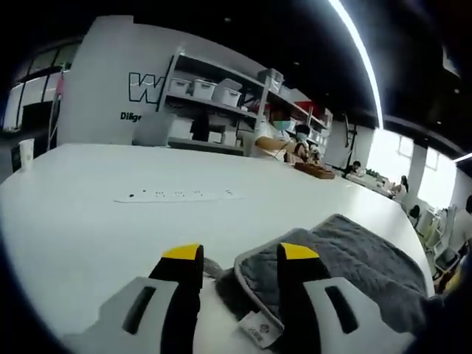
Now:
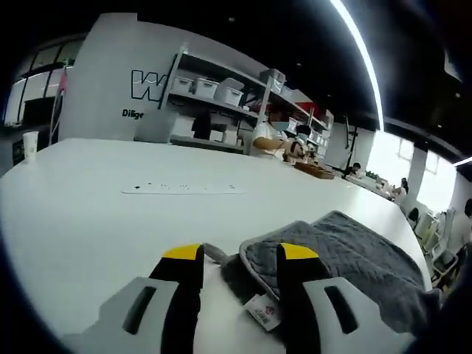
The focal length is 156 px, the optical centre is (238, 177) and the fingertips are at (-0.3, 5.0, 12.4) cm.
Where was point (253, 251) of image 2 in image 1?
[249, 265]
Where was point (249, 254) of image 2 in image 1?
[244, 269]
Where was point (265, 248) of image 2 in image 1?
[262, 260]
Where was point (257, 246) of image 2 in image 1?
[253, 259]
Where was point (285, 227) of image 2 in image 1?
[283, 236]
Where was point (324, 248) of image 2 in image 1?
[325, 257]
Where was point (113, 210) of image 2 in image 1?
[107, 221]
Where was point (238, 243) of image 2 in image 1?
[233, 257]
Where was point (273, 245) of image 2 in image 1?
[270, 258]
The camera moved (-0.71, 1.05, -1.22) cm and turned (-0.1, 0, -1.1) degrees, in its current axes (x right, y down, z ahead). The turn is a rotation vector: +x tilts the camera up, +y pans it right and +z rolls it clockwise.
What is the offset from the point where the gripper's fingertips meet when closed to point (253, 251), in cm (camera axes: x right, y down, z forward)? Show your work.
In image 1: (249, 265)
Lens distortion: too large to triangulate
Depth by eye ≈ 16.0 cm
Right of the camera ≈ 1.7 cm
Down from the camera ≈ 8.3 cm
Offset = (right, down, depth) − fingertips = (1.7, 8.3, 16.0) − (-0.3, 5.0, 12.4) = (2.0, 3.3, 3.6) cm
Between the fingers? no
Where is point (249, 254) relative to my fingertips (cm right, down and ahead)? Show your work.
In image 1: (244, 269)
Lens distortion: too large to triangulate
Depth by eye ≈ 15.5 cm
Right of the camera ≈ 1.2 cm
Down from the camera ≈ 8.4 cm
Offset = (right, down, depth) − fingertips = (1.2, 8.4, 15.5) − (-0.3, 5.0, 12.4) = (1.5, 3.4, 3.1) cm
Between the fingers? no
